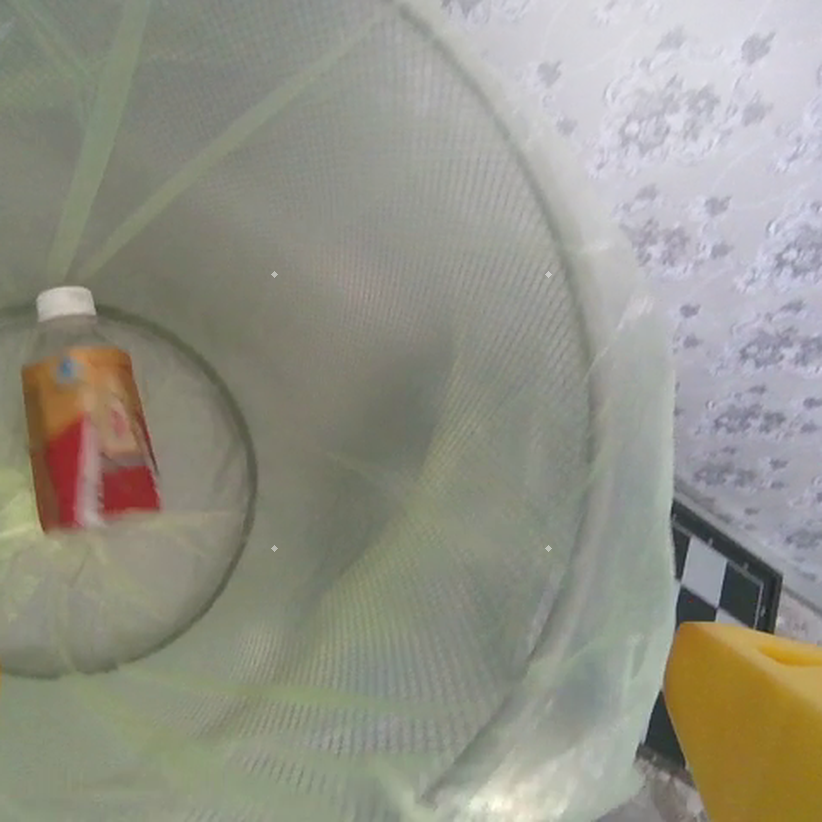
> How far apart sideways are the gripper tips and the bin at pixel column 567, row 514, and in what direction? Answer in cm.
right by 6.3 cm
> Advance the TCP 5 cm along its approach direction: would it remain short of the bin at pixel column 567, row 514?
yes
